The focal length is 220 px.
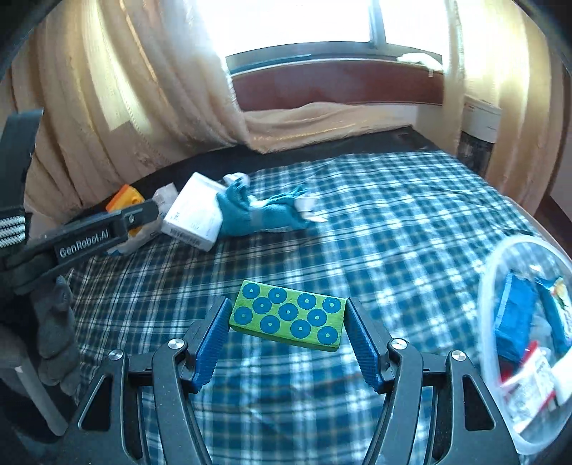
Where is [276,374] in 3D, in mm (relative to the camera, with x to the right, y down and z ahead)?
(-8, 97, 142)

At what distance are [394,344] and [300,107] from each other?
1.542 ft

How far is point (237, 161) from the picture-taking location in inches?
15.22

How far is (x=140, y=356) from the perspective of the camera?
6.6 cm

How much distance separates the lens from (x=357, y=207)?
0.248 metres

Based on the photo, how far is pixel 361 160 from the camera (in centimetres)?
32.6

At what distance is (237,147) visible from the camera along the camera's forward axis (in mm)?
428

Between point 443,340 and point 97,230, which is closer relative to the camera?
point 97,230

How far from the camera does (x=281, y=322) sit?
0.350 ft

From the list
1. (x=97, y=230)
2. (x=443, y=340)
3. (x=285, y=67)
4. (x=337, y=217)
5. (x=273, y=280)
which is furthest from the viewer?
(x=285, y=67)

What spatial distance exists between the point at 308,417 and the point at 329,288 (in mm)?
108

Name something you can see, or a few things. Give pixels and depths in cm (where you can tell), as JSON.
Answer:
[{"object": "white carton", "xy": [195, 211], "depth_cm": 23.7}, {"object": "teal cloth", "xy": [257, 215], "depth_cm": 22.2}, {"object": "clear plastic tub", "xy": [526, 343]}]

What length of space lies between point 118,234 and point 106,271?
24.0cm

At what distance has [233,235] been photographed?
243 millimetres

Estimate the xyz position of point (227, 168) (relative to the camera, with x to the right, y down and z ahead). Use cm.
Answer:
(-10.7, -13.6, 37.9)

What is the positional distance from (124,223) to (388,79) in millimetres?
574

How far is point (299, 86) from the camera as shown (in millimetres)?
375
